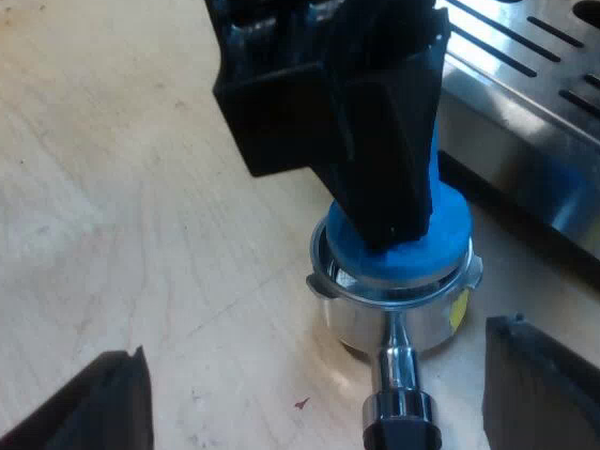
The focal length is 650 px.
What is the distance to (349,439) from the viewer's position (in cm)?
23.4

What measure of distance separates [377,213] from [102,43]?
270 mm

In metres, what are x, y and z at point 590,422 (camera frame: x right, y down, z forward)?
(0.035, 0.024, 0.079)

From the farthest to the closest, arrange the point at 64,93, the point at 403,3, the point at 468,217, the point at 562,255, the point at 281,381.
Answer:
1. the point at 64,93
2. the point at 562,255
3. the point at 281,381
4. the point at 468,217
5. the point at 403,3

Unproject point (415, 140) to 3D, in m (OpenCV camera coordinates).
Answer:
(0.030, -0.022, 0.171)

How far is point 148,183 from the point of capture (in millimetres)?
322

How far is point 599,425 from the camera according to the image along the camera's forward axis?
0.254ft

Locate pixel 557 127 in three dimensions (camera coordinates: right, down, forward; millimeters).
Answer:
(99, -37, 253)

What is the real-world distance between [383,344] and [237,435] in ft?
0.204

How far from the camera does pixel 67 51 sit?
0.397 meters

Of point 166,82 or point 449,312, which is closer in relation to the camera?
point 449,312

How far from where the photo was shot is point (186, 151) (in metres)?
0.336

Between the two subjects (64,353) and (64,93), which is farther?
(64,93)

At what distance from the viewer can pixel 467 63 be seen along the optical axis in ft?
0.915

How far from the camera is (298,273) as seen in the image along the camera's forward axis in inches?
11.12

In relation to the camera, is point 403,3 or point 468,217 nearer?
point 403,3

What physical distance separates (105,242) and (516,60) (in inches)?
7.75

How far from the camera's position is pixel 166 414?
244mm

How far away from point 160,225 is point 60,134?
0.090 m

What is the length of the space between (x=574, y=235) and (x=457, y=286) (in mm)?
61

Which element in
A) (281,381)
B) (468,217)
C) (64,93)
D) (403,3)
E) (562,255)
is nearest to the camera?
(403,3)

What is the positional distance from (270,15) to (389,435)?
5.41 inches

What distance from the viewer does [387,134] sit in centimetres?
16.9
